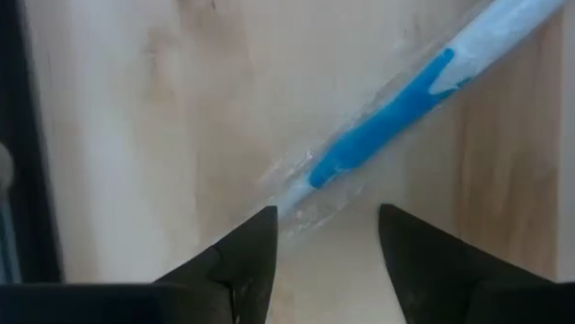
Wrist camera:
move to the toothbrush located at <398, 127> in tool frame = 2 cm right, then 3 cm up, then 0 cm forward
